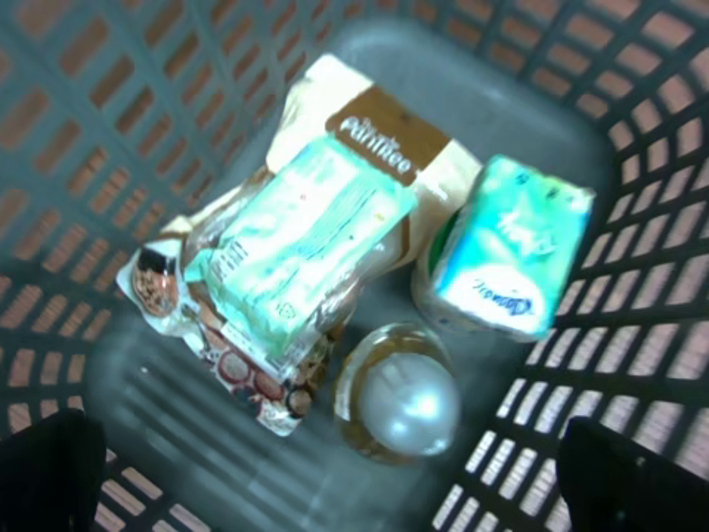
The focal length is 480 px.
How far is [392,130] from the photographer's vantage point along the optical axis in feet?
1.064

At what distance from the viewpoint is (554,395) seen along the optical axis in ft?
0.825

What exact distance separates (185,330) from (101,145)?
12.3 centimetres

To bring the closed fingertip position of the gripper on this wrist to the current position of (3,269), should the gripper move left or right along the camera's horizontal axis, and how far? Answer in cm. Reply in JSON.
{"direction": "left", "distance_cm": 14.7}

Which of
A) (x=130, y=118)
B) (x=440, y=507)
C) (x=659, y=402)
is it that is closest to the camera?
(x=659, y=402)

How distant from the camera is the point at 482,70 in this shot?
0.356 m

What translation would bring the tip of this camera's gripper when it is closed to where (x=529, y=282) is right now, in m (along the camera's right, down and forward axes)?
(0.084, -0.026, 0.122)

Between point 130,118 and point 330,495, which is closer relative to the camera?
point 130,118

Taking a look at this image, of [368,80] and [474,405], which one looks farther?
[368,80]

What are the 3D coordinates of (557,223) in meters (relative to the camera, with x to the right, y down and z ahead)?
(0.092, -0.019, 0.223)

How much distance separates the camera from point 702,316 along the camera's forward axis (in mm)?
193

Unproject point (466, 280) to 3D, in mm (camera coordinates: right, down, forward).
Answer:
(49, 6, 216)

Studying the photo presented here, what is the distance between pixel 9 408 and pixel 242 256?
13.9cm

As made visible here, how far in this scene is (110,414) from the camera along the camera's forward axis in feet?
0.973

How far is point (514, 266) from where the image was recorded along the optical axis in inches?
8.60

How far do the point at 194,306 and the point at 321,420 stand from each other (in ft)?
0.356

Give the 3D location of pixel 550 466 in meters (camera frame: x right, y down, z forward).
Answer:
(0.088, 0.091, 0.221)

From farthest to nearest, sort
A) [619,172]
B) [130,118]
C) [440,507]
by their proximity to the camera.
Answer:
[619,172], [440,507], [130,118]

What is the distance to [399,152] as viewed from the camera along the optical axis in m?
0.317

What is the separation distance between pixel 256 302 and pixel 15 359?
124 millimetres

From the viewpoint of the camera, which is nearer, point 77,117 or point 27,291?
point 77,117

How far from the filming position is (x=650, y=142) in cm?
30.8

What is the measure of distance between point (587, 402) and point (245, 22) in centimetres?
25.5

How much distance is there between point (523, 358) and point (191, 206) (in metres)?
0.232

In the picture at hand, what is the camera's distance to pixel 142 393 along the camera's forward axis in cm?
30.3

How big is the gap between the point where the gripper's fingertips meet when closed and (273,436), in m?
0.226

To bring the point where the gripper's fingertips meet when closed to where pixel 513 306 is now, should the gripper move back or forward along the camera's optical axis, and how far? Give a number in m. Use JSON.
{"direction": "forward", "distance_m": 0.120}
